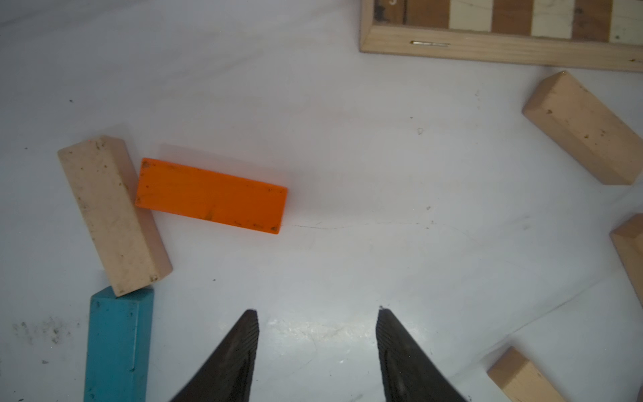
[request] Fingertips: closer than 9 inches to the orange block at (177,189)? Write 1 for yes and 0 for no.
[reply] 1
[request] Fingertips: closer than 3 inches to the teal-blue block at (119,316)? Write 1 for yes and 0 for no.
[reply] 0
[request] Fingertips: closer than 20 inches to the pale block at (514,373)? Write 1 for yes and 0 for no.
[reply] 1
